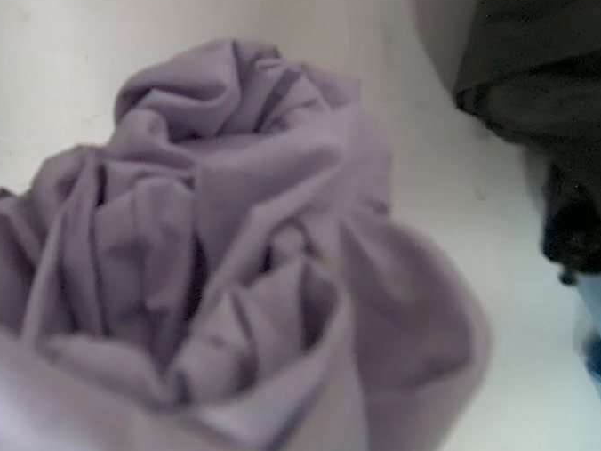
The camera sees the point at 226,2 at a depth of 0.146 m.
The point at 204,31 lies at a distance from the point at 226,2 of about 0.009 m.
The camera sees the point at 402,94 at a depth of 0.165 m.
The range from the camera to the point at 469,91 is 0.142 m.
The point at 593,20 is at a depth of 0.115 m.
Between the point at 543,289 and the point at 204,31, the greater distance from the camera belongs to the point at 543,289.
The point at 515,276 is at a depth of 0.187 m.
